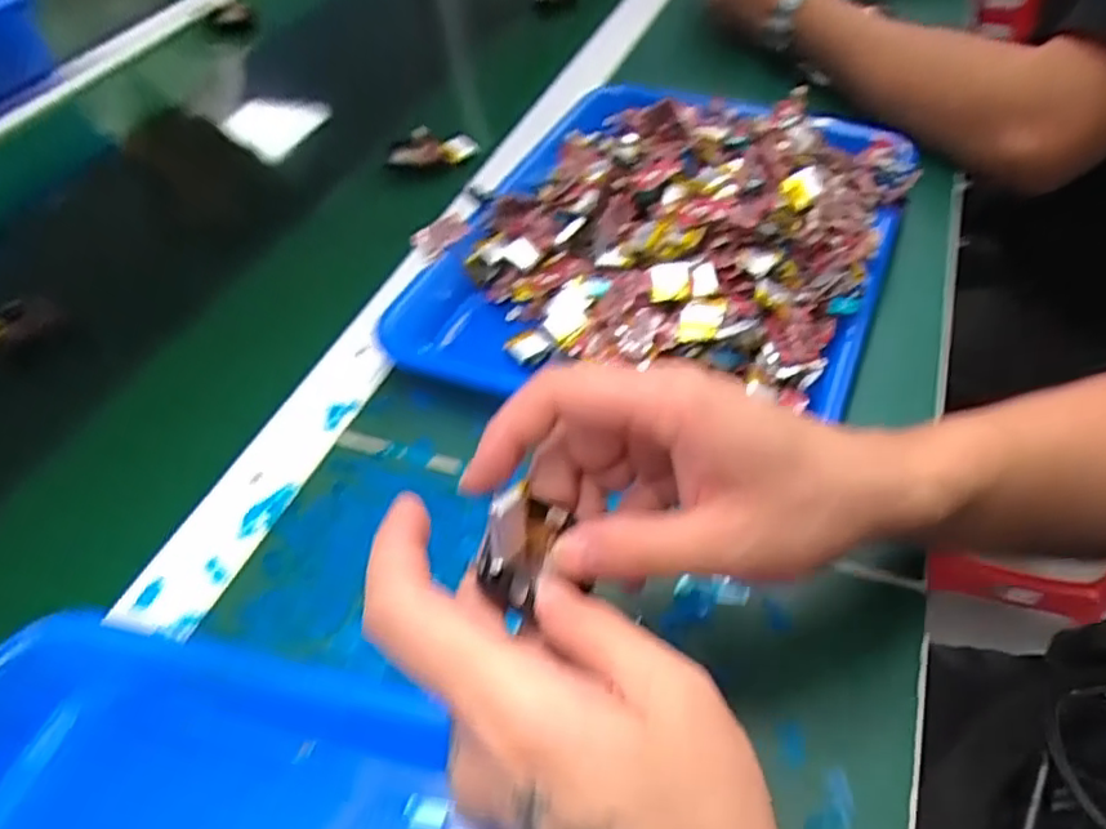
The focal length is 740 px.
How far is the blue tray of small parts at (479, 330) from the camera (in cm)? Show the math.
Opposite edges: (379, 319), (850, 398)
Physical size ≈ 30.1 cm
Size in pixels = √((850 − 379)² + (398 − 319)²) = 478 px
Depth = focal length × physical size / size in pixels = 740 × 30.1 / 478 = 46.6 cm
